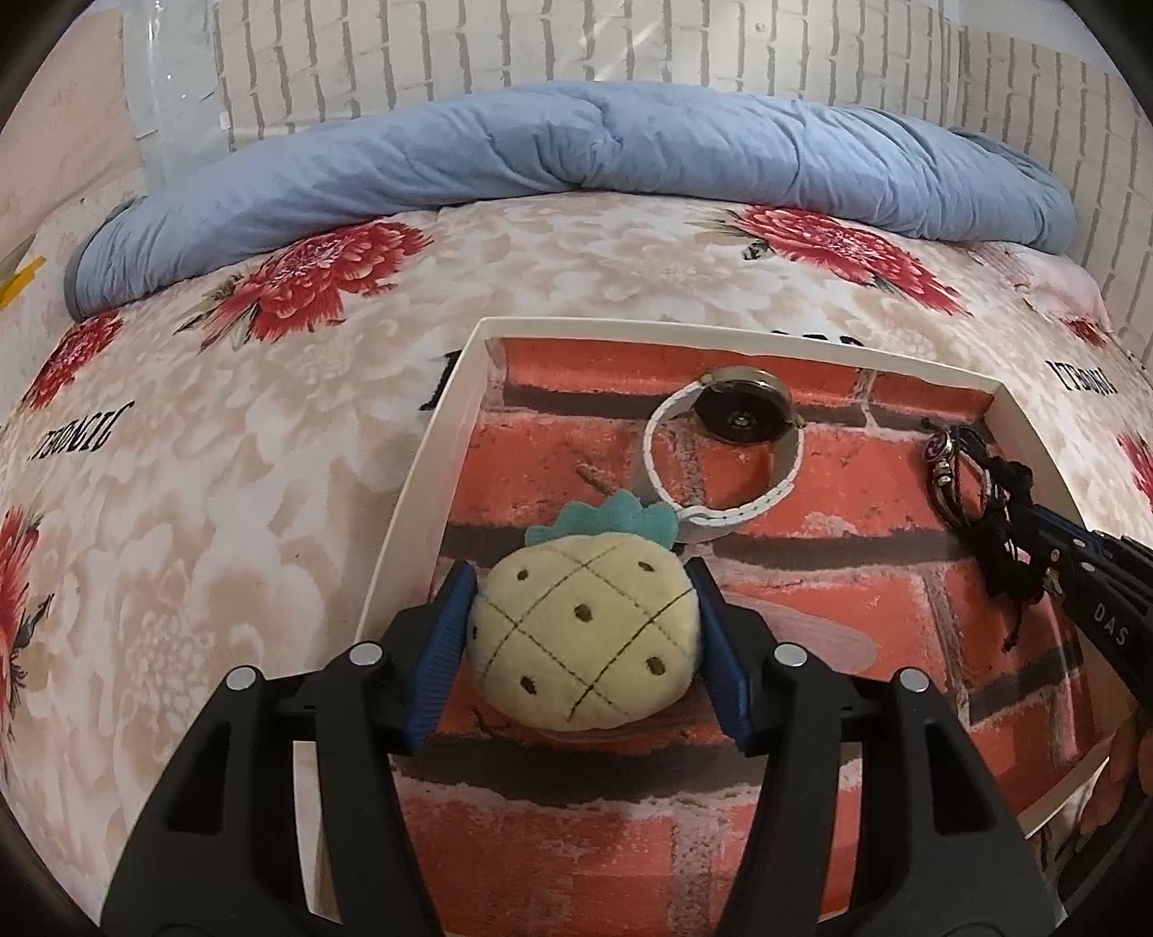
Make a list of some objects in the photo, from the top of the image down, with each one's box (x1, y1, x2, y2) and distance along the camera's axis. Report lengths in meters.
- brick pattern tray: [397, 337, 1100, 935], 0.094 m
- white strap watch: [641, 366, 803, 543], 0.170 m

